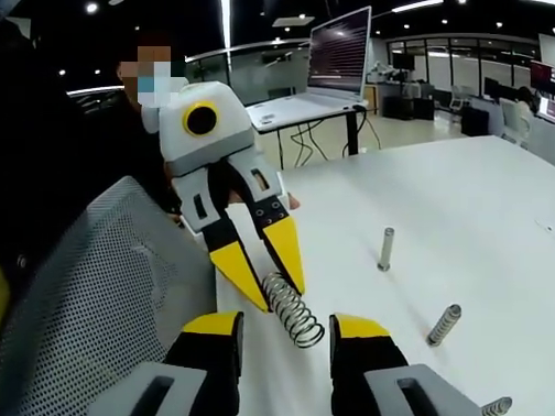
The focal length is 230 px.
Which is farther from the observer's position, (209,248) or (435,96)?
(435,96)

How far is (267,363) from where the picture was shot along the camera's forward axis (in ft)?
0.614

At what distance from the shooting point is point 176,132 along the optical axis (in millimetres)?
159

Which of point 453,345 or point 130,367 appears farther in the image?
point 453,345

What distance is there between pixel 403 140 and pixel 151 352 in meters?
3.587

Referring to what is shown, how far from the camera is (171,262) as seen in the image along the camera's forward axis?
262 millimetres

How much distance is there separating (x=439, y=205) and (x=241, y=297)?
1.197ft

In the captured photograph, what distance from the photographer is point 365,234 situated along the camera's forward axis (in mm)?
323

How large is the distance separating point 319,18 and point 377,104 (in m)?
2.298

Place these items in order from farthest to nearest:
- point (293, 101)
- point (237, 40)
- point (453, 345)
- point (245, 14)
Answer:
point (237, 40), point (245, 14), point (293, 101), point (453, 345)

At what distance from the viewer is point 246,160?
0.193 m

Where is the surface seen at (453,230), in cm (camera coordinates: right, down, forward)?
(27.4, 3.3, 28.8)

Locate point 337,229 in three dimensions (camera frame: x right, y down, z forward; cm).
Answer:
(9.2, 3.3, 34.7)

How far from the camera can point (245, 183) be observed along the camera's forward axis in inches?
7.14

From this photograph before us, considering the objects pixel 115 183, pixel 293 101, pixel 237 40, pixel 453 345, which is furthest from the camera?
pixel 237 40

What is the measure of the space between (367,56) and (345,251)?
41.3cm

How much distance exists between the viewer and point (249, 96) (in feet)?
17.358

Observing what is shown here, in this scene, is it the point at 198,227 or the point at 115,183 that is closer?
the point at 198,227

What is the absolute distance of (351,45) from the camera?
44.1 cm

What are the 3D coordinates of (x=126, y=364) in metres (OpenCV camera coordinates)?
(-0.122, 0.124, 0.125)

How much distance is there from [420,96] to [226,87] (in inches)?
211.23

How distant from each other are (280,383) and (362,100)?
1.727 ft

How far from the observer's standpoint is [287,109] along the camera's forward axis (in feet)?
1.783
